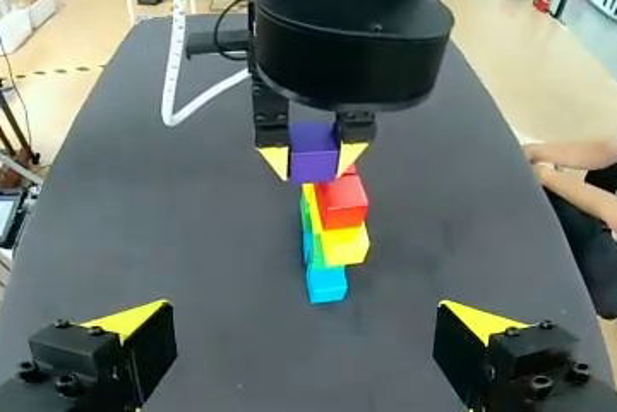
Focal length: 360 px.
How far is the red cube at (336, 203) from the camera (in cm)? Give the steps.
True size ~ 3.3 cm
Opposite edges: (320, 207), (365, 197)
Size in pixels = sqrt((365 - 320)**2 + (207 - 197)**2) = 46 px
Distance = focal length * true size / size in pixels = 360 * 3.3 / 46 = 25.8 cm
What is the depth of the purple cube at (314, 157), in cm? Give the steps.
True size ~ 4.2 cm
Opposite edges: (314, 122), (314, 182)
Size in pixels = 182 - 122 = 60 px
Distance = focal length * true size / size in pixels = 360 * 4.2 / 60 = 25.2 cm
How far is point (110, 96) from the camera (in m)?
0.493
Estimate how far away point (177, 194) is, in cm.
38.8
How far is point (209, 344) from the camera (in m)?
0.286
